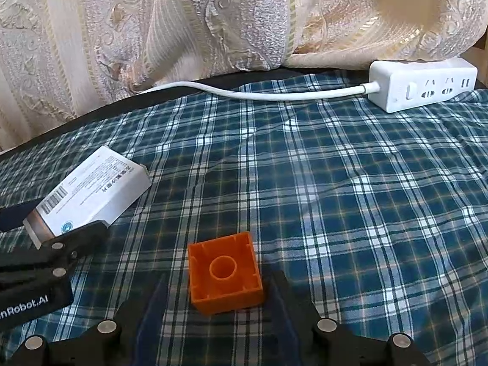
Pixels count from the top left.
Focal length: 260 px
Q1. If the image is rotated 180 degrees, which side of the white power strip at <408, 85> does the orange building block at <225, 282> end up on: right or left?
A1. right

Q2. Seen from the camera, is the motion right or left when the hand shifts sideways from where the orange building block at <225, 282> is to where the white power strip is?
A2. right

Q3. A time-of-flight sensor at the camera times light round trips. Which gives the shorter round trip: the white power strip or the orange building block at <225, 282>?
A3. the orange building block

Q4. Under the rule 'ignore the white power strip unless it is the farther of it and the orange building block at <225, 282> from the lens', is the white power strip ignored?
A4. no

Q5. If a printer prints this photo starting from its top edge, which of the white power strip or the orange building block at <225, 282> gets printed first?
A5. the white power strip

